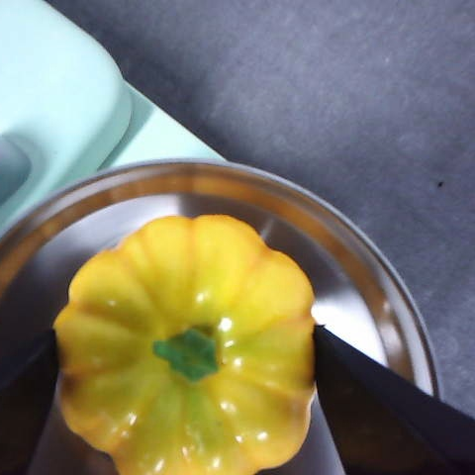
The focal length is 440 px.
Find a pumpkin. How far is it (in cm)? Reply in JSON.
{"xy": [191, 341], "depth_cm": 10.3}
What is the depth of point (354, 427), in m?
0.096
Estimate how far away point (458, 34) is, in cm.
29.3
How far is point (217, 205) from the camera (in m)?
0.152
